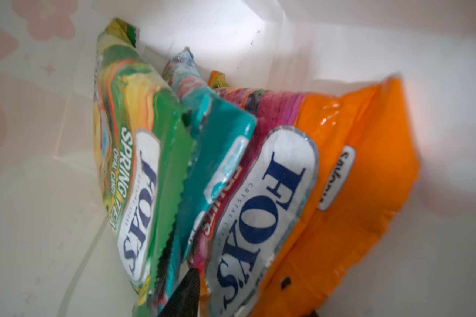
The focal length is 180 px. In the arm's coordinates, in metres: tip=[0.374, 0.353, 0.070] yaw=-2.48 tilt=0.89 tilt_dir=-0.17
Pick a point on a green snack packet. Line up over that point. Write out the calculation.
Green snack packet: at (144, 142)
Going straight down, the gripper lands at: (234, 277)
Offset right in the picture ≈ -0.030 m
Offset up in the picture ≈ 0.065 m
Picture right, in the arm's axes = (cos(yaw), sin(yaw)) = (cos(-2.48), sin(-2.48)) = (-0.789, -0.614)
Picture up, in the arm's axes = (-sin(yaw), cos(yaw)) = (0.614, -0.789)
Move = offset right · picture right + offset up · picture up = -0.030 · (-0.789, -0.614) + 0.065 · (0.614, -0.789) = (0.064, -0.033) m
Target = tip + move = (0.374, 0.353) + (0.064, -0.033) = (0.438, 0.320) m
Length of the move = √(0.064² + (-0.033)²) = 0.072 m
Lined up before the move (within 0.02 m)? 0.072 ≥ 0.02, so no
